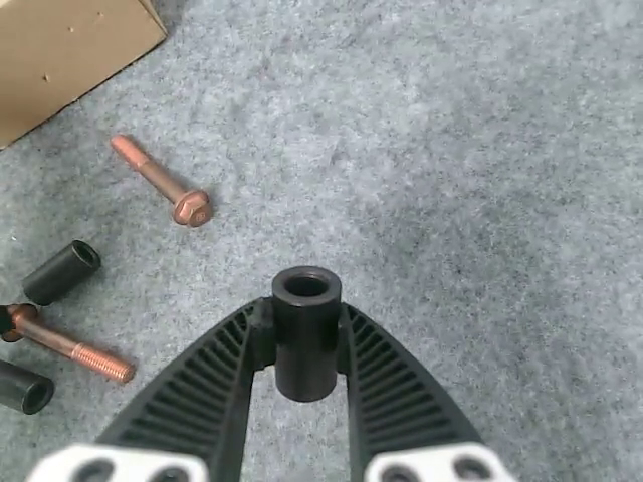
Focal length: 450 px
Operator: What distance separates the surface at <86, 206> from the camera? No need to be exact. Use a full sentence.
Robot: Looking through the camera, the surface at <86, 206> is about 0.25 meters away.
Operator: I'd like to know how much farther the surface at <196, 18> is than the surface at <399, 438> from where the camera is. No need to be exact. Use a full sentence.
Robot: Seen from the camera, the surface at <196, 18> lies further off than the surface at <399, 438> by about 0.19 meters.
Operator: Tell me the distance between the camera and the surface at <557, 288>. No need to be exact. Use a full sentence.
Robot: The distance between the camera and the surface at <557, 288> comes out to 0.20 meters.
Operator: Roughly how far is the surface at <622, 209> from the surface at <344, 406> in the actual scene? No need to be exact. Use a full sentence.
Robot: The surface at <622, 209> and the surface at <344, 406> are 0.15 meters apart.
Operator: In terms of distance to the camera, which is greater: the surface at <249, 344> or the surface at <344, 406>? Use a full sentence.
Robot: Given the surface at <249, 344> and the surface at <344, 406>, the farther one from the lens is the surface at <344, 406>.
